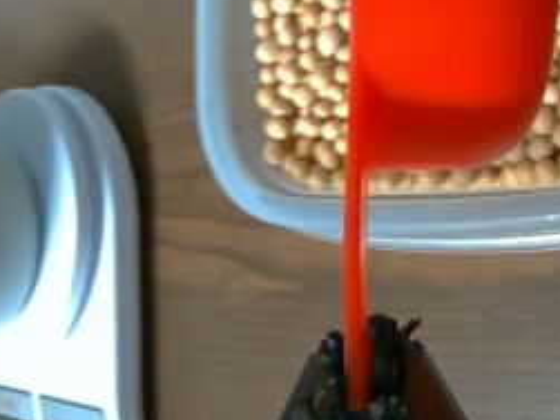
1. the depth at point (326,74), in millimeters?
Roughly 207 mm
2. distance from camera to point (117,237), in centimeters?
Roughly 35.2 cm
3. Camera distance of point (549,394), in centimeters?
Roughly 21.6 cm
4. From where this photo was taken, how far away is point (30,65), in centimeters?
Roughly 46.8 cm
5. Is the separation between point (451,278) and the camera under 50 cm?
Yes
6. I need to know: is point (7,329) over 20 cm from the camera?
Yes
